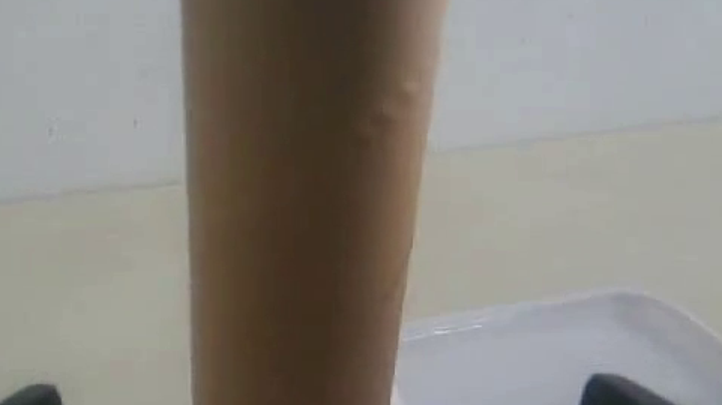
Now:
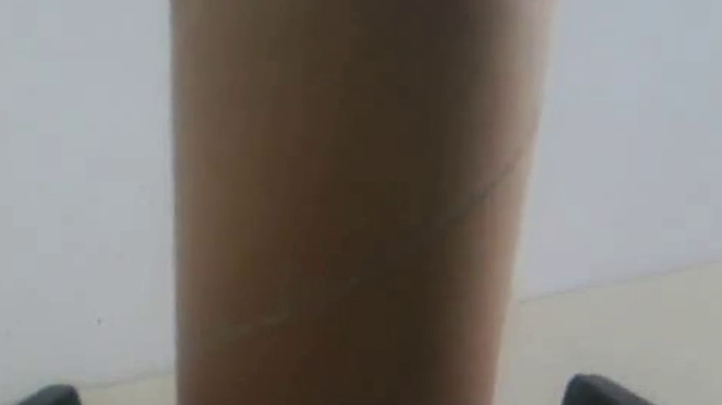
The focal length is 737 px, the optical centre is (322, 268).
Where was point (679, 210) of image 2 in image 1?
out of view
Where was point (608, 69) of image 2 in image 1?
out of view
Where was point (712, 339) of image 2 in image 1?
out of view
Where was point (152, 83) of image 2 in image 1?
out of view
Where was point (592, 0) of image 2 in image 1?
out of view
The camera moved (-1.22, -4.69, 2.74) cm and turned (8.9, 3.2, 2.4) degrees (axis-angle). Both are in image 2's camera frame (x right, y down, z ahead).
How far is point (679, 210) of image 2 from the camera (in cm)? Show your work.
Same point in image 1: out of view, so can't triangulate
Estimated depth ~ 67.1 cm
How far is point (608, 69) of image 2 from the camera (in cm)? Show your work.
Same point in image 1: out of view, so can't triangulate
Estimated depth ~ 56.4 cm
